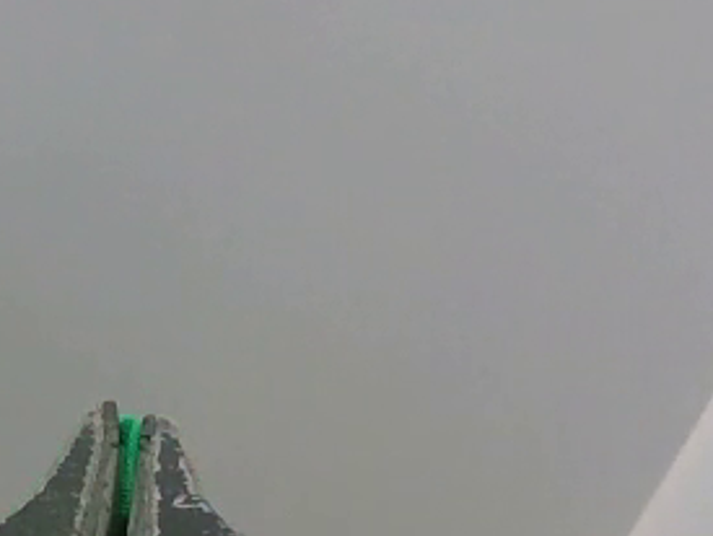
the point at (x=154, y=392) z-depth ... 29.8 in
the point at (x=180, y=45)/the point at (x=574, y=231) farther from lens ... the point at (x=574, y=231)
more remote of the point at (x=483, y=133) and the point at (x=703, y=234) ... the point at (x=703, y=234)
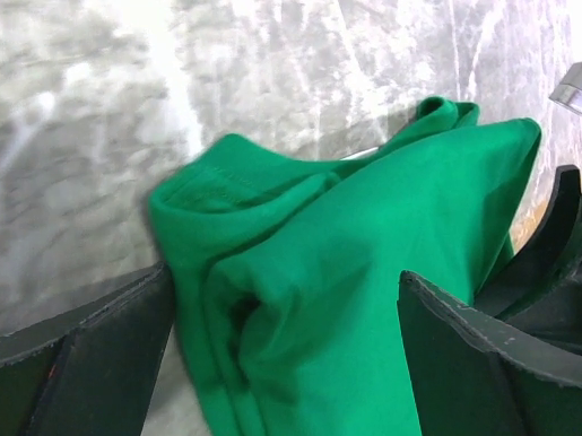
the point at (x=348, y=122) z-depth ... 9.0 in
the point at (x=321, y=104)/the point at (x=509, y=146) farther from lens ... the point at (x=509, y=146)
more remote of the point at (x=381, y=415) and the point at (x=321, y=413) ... the point at (x=381, y=415)
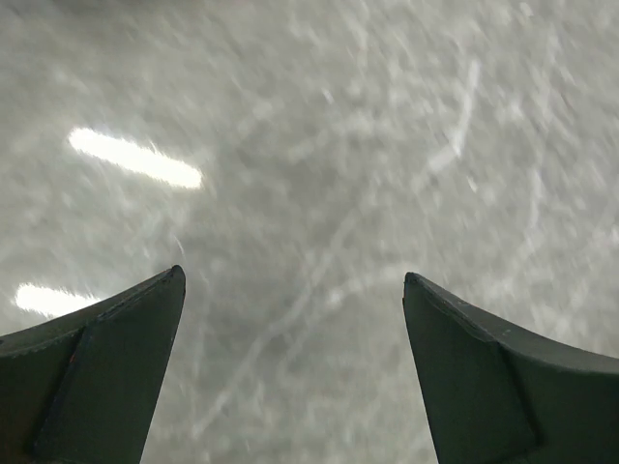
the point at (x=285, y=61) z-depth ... 12.6 in
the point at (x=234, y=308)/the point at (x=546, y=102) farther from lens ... the point at (x=546, y=102)
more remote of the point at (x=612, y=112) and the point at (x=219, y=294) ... the point at (x=612, y=112)
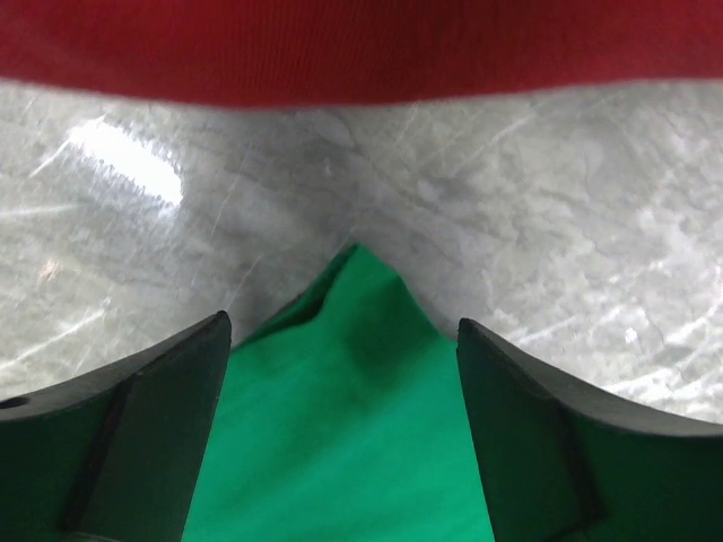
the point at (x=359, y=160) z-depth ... 5.9 in
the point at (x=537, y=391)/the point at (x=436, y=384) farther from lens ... the point at (x=436, y=384)
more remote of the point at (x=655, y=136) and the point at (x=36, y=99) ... the point at (x=655, y=136)
